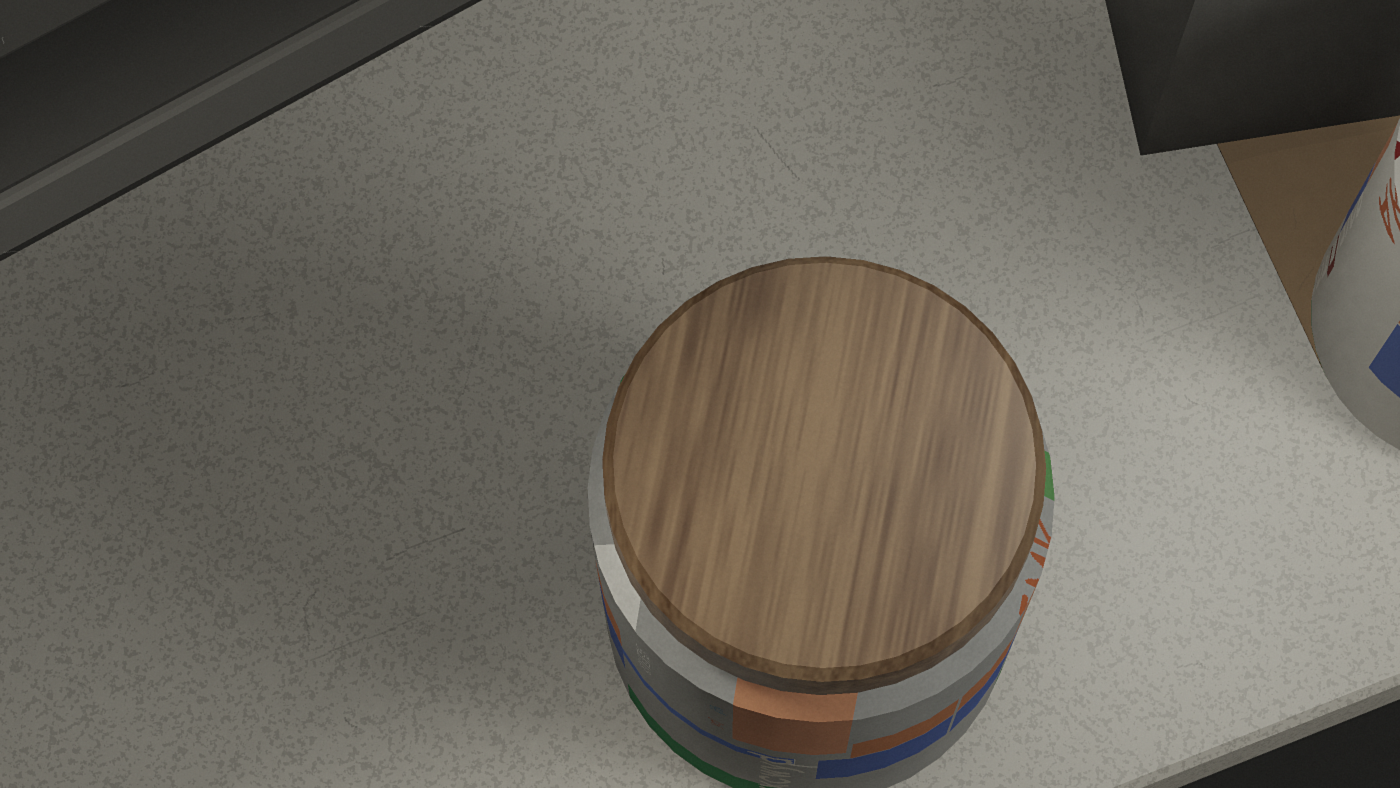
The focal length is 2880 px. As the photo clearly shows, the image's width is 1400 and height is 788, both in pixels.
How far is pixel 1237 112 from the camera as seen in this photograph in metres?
0.628

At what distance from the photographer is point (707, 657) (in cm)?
50.7

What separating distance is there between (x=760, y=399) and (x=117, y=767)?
178 mm

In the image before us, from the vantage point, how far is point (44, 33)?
642mm

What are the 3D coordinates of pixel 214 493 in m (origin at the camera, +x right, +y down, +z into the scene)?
(-0.105, 0.021, 0.621)

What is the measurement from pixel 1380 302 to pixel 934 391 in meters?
0.112

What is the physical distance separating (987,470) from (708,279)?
0.466 ft

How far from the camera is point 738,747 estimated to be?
1.807 ft

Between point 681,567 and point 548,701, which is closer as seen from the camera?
point 681,567

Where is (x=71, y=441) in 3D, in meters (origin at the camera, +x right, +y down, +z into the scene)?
(-0.137, 0.010, 0.625)

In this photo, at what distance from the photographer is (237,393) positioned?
2.060 ft

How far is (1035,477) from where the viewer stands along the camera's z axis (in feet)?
1.663

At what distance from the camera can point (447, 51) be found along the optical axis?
65.3cm

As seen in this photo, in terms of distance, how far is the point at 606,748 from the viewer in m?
0.603

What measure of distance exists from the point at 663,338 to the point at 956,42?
16.7cm

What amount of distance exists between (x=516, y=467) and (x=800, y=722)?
128 mm

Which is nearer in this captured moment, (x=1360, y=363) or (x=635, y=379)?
(x=635, y=379)

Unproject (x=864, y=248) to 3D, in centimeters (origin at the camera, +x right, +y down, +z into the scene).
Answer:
(3.6, -3.2, 63.7)

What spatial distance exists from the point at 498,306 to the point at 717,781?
0.380 ft

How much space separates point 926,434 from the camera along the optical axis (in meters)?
0.510
